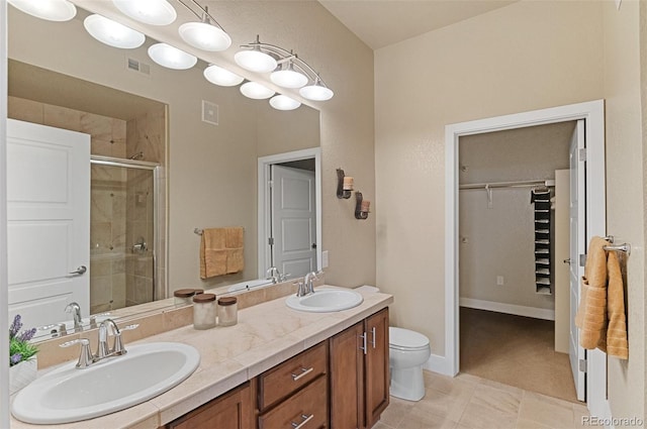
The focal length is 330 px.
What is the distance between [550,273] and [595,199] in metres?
2.47

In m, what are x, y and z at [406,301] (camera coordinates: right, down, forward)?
(0.75, 0.79, 2.98)

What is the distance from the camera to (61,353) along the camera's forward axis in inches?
45.8

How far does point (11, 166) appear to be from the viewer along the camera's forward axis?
1.09 meters

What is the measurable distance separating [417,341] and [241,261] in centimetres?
144

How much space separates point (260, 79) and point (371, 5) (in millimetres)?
1177

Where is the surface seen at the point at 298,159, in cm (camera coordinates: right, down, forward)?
(-17, -38, 231)

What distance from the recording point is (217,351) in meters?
1.25

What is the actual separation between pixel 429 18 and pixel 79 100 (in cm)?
257

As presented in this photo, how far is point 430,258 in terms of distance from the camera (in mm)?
2854

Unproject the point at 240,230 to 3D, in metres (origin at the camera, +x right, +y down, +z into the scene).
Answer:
(-0.49, 0.09, 1.93)

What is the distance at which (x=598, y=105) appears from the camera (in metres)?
2.17

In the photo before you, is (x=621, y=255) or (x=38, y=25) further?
(x=621, y=255)

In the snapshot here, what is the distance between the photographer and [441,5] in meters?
2.52

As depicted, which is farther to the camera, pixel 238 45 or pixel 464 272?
pixel 464 272

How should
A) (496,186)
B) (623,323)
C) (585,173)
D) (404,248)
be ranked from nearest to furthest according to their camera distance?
(623,323) < (585,173) < (404,248) < (496,186)

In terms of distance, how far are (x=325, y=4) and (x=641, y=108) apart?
215 cm

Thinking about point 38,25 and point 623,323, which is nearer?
point 38,25

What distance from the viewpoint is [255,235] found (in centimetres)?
202

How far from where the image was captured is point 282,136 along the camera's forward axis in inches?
86.4

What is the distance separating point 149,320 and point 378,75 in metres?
2.80

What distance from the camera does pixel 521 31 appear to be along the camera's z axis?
248 centimetres

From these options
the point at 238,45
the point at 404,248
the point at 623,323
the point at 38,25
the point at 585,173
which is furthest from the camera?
the point at 404,248
